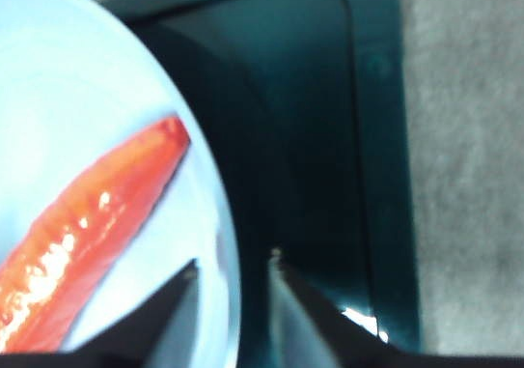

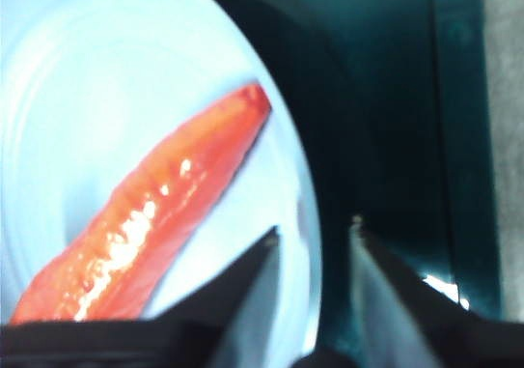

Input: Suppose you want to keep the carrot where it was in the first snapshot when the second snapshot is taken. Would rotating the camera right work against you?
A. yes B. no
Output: B
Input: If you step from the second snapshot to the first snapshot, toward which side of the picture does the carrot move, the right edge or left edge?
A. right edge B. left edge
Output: B
